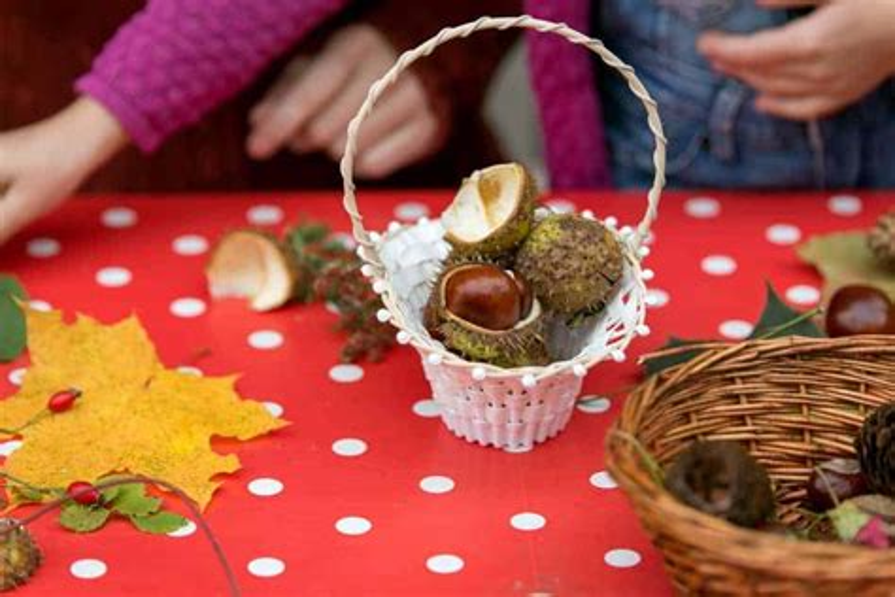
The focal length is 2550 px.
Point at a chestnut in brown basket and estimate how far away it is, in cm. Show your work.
Location: (722, 482)
Edges: (673, 461), (773, 507)
Apparent size = √((773 − 673)² + (507 − 461)²) = 110 px
Physical size ≈ 4.6 cm
Depth = focal length × physical size ÷ apparent size = 2550 × 4.6 ÷ 110 = 106.6 cm
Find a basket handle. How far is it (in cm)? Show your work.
Location: (465, 34)
Edges: (348, 133), (646, 95)
Apparent size = √((646 − 348)² + (133 − 95)²) = 300 px
Physical size ≈ 14.0 cm
Depth = focal length × physical size ÷ apparent size = 2550 × 14.0 ÷ 300 = 119.0 cm
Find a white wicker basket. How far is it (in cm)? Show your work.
Location: (422, 261)
Edges: (478, 19), (516, 446)
Apparent size = √((516 − 478)² + (446 − 19)²) = 429 px
Physical size ≈ 20.6 cm
Depth = focal length × physical size ÷ apparent size = 2550 × 20.6 ÷ 429 = 122.4 cm
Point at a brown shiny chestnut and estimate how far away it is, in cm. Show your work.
Location: (484, 297)
Edges: (444, 282), (522, 310)
Apparent size = √((522 − 444)² + (310 − 282)²) = 83 px
Physical size ≈ 3.9 cm
Depth = focal length × physical size ÷ apparent size = 2550 × 3.9 ÷ 83 = 119.8 cm
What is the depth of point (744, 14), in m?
1.528
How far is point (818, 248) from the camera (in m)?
1.411
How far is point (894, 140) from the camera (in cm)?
159.1
